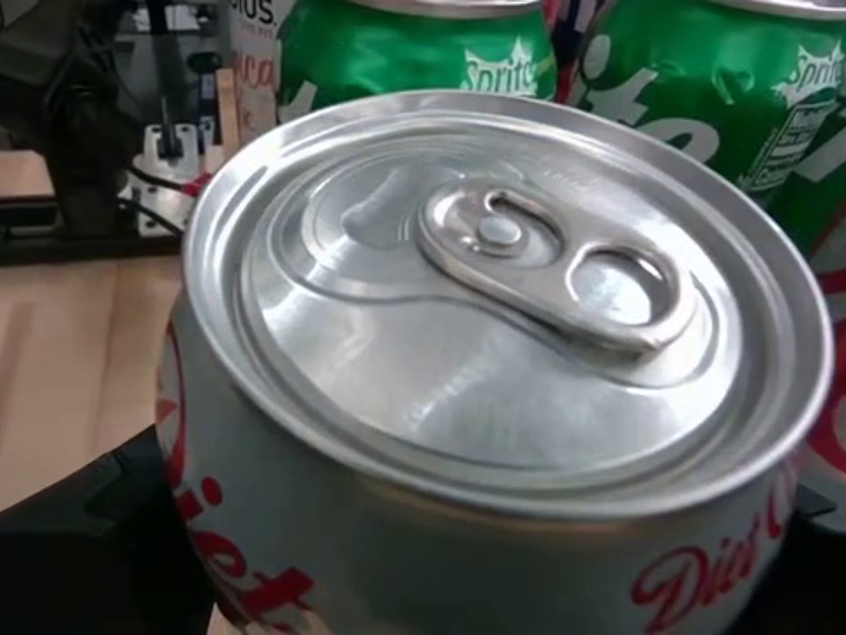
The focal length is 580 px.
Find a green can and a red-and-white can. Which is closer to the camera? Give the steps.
Green can: at (360, 46), depth: about 10.7 cm
Red-and-white can: at (254, 76), depth: about 17.6 cm
Depths: 10.7 < 17.6
Closer: green can
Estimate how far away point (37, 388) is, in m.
0.378
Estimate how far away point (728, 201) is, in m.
0.081
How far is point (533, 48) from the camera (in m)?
0.112
